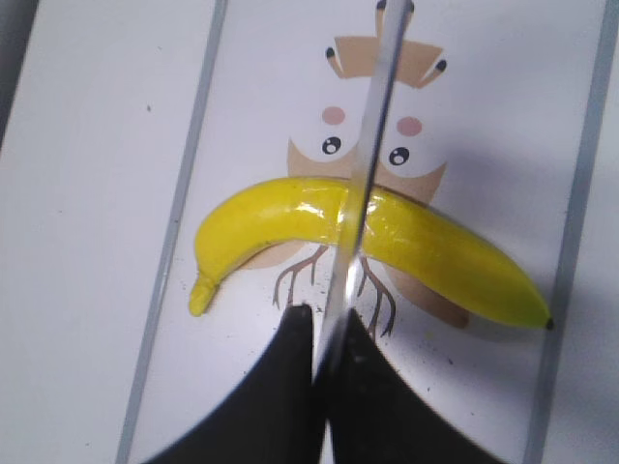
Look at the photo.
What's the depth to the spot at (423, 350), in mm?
I'd say 240 millimetres.

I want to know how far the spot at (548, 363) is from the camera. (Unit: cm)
Around 22.7 centimetres.

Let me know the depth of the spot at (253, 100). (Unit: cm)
Approximately 26.8 centimetres.

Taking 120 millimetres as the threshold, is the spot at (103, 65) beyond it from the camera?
yes

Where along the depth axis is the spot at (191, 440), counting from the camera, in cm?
About 6.5 centimetres.

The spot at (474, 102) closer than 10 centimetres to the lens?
no

